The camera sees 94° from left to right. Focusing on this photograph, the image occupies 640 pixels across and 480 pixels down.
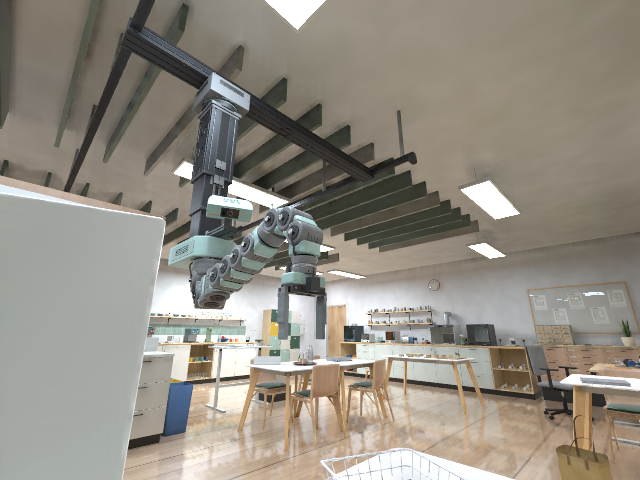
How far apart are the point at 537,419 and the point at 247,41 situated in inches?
221.67

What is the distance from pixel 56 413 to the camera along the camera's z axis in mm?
170

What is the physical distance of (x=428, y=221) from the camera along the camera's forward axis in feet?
15.252

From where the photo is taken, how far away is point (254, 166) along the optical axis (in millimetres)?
2965

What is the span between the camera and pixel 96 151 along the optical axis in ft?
10.091

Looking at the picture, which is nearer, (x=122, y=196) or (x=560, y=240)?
(x=122, y=196)

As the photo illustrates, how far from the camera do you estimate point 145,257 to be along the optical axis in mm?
211

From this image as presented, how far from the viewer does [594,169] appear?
3.354 m

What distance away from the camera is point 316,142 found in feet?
6.879

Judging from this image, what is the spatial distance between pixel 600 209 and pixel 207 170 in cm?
555.0

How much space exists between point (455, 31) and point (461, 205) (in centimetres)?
286.0

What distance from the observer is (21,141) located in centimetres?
292.2

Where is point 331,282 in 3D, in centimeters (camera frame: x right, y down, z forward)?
(40.0, 147.8, 1041.1)

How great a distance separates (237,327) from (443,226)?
627.3cm

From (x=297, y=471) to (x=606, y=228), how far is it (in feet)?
20.343

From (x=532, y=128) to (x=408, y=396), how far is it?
4.978 m

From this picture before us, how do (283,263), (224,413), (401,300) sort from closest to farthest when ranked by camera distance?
(224,413) < (283,263) < (401,300)

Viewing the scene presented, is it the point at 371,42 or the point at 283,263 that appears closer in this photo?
the point at 371,42

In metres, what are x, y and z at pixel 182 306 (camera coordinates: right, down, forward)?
(-3.468, 1.677, 7.549)

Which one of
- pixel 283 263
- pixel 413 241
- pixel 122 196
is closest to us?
pixel 122 196

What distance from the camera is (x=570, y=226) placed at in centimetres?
511.5

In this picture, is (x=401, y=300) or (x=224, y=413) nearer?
(x=224, y=413)

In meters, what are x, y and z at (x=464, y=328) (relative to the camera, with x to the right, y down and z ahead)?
(3.408, 2.087, 7.061)
